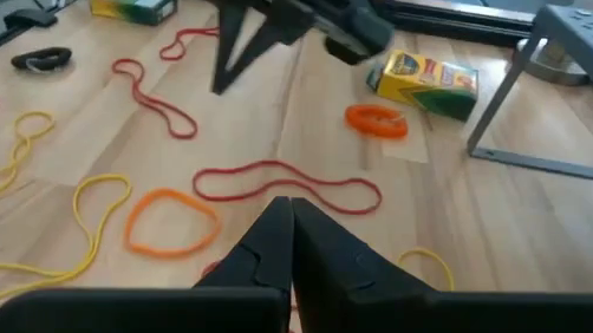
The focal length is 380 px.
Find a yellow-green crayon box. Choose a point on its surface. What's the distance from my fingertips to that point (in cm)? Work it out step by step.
Where the fingertips would meet: pixel (296, 212), depth ≈ 10.9 cm
Yellow-green crayon box: pixel (418, 80), depth ≈ 39.8 cm
Ahead = object depth − fingertip depth = 39.8 − 10.9 = 28.9 cm
Right of the fingertips ≈ 15.6 cm
Down from the fingertips ≈ -8.8 cm
Straight-line distance = √(ahead² + right² + down²) = √(28.9² + 15.6² + (-8.8)²) = 34.0 cm
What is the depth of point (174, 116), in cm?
36.0
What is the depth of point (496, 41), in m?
0.559
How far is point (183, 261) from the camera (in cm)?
24.2
